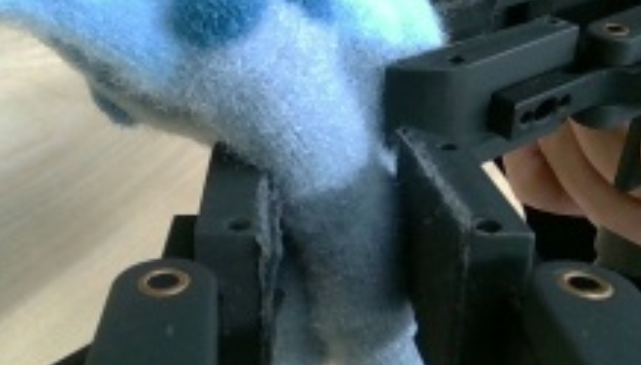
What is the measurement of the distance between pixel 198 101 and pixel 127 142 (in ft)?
0.59

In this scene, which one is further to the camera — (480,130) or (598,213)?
(598,213)

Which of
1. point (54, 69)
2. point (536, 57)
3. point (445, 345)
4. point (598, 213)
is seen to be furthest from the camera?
point (54, 69)

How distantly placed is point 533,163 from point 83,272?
0.503 feet

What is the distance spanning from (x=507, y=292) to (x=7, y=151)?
0.19m

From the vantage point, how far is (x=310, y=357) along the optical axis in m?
0.10

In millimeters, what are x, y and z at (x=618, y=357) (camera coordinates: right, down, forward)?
(23, 13, 51)

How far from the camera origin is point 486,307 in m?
0.07

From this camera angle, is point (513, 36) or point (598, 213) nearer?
point (513, 36)

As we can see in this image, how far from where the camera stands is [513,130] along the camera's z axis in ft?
0.39

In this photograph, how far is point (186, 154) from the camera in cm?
27.5

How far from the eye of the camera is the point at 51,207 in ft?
0.70

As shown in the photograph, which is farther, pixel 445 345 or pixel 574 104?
pixel 574 104

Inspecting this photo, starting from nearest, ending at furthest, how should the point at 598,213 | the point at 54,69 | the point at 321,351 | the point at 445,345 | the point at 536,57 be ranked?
the point at 445,345, the point at 321,351, the point at 536,57, the point at 598,213, the point at 54,69

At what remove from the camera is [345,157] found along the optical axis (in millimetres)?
89

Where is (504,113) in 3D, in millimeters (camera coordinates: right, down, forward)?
(31, -12, 112)

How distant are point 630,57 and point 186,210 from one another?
0.18 metres

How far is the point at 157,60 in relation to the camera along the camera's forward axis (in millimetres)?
82

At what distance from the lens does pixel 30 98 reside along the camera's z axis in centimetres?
22.8

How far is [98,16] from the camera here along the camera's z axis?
0.08 meters

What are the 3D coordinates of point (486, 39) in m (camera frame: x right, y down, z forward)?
(0.029, -0.025, 0.114)

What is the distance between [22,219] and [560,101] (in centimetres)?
16.7

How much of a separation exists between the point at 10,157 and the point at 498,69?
17.2 cm
